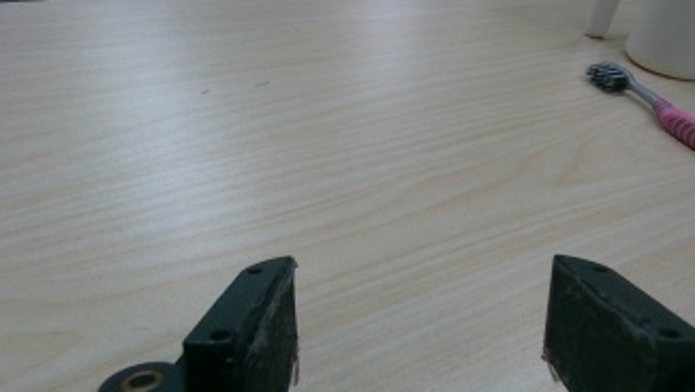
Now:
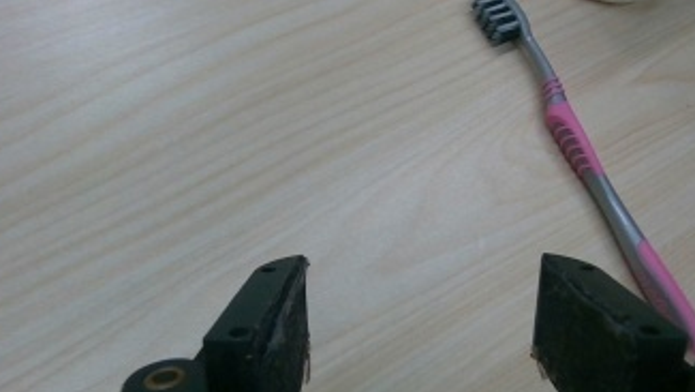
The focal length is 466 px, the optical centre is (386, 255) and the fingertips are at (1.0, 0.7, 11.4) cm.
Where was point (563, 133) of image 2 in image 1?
[680, 122]
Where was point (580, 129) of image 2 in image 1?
out of view
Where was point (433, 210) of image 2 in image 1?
[586, 159]
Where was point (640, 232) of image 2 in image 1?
out of view
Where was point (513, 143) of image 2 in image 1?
[639, 134]
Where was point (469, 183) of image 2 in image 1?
[613, 150]
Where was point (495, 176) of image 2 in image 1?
[631, 148]
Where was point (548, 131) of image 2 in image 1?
[664, 130]
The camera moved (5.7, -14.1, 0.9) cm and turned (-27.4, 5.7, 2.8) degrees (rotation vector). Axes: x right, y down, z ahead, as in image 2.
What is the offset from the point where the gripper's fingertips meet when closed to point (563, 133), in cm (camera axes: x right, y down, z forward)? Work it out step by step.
Same point in image 1: (680, 122)
Lens distortion: small
Corrected for the turn = (680, 122) rotated by (27.4, -5.7, -2.8) degrees = (683, -182)
Parallax in y = -182 - 133 = -315 px
Pixels from centre = -182 - 255 = -437 px
Depth = (focal length × move down - pixels from centre × move ahead) / parallax = (466 × (-14.1) - (-437) × 0.9) / (-315) = (-6570.6 - (-393.3)) / (-315) = -6177.3 / (-315) = 19.6 cm
Right of the camera = (x - centre x) × depth / focal length = (563 - 386) × 19.6 / 466 = 7.4 cm
Down from the camera = (y - centre y) × depth / focal length = (133 - 255) × 19.6 / 466 = -5.1 cm
From the fingertips = (right, down, depth) - fingertips = (7.4, -5.1, 19.6) - (1.0, 0.7, 11.4) = (6.4, -5.8, 8.2) cm
Between the fingers? no
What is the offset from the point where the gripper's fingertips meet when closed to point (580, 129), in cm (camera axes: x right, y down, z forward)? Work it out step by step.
Same point in image 1: out of view, so can't triangulate
Depth by eye ≈ 19.6 cm
Right of the camera = (x - centre x) × depth / focal length = (580 - 386) × 19.6 / 466 = 8.2 cm
Down from the camera = (y - centre y) × depth / focal length = (129 - 255) × 19.6 / 466 = -5.3 cm
From the fingertips = (right, down, depth) - fingertips = (8.2, -5.3, 19.6) - (1.0, 0.7, 11.4) = (7.2, -6.0, 8.2) cm
Between the fingers? no
